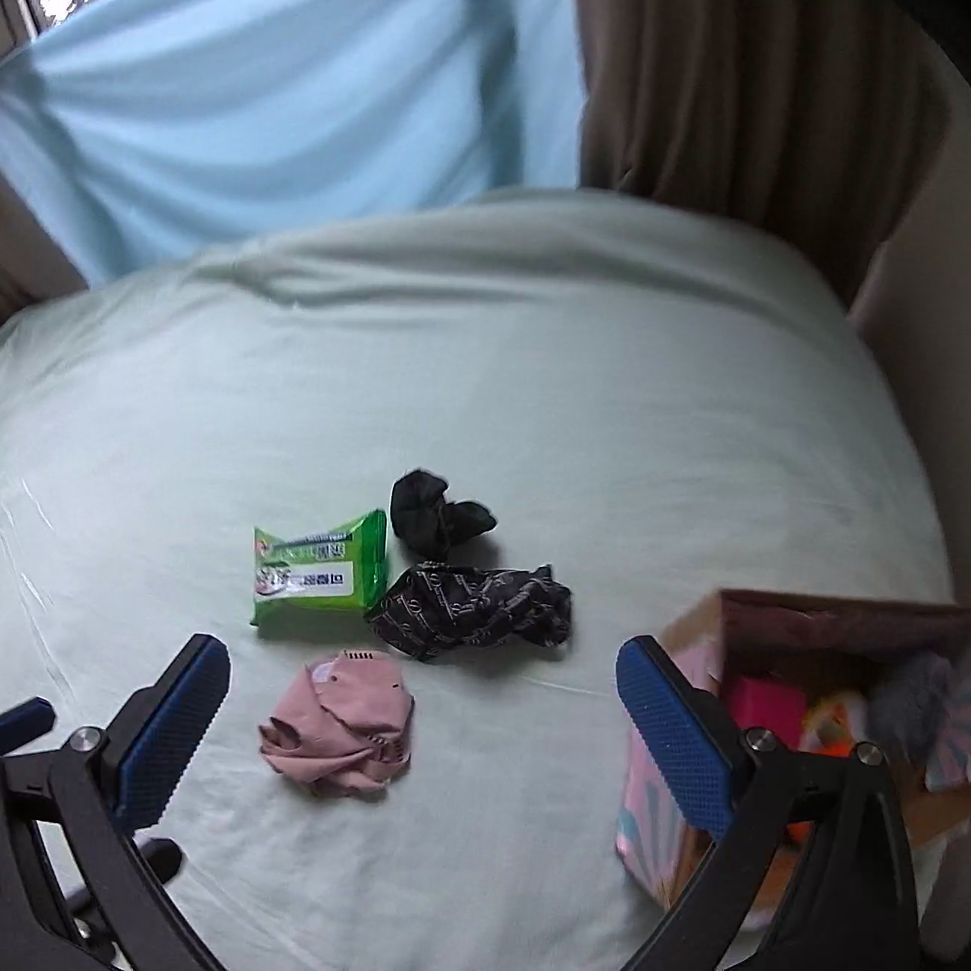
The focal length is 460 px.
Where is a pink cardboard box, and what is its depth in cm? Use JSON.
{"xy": [652, 797], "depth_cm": 18.4}
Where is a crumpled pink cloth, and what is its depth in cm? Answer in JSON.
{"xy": [340, 729], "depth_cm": 26.1}
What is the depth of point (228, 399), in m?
0.433
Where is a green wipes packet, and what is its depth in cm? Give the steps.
Pixel: (317, 571)
Edge pixels: (254, 575), (388, 559)
Size in the image = sqrt((388 - 254)**2 + (575 - 559)**2) = 135 px
Real size ~ 9.6 cm
Depth = focal length * real size / size in the image = 460 * 9.6 / 135 = 32.7 cm
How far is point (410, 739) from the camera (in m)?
0.271
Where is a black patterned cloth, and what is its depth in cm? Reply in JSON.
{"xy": [475, 609], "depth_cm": 26.5}
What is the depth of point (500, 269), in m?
0.442
